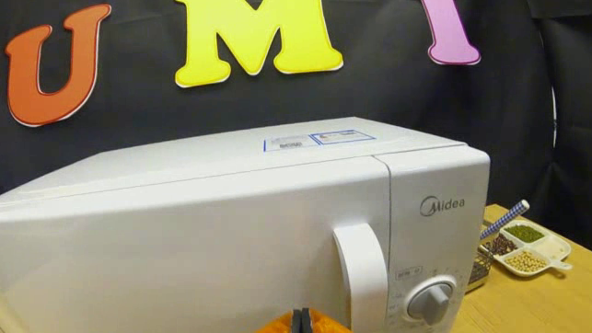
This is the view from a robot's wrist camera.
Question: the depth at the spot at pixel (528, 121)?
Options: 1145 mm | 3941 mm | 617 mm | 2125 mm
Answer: 617 mm

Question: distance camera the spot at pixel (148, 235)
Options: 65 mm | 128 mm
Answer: 128 mm

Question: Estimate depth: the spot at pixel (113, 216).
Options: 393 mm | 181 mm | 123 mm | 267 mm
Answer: 123 mm

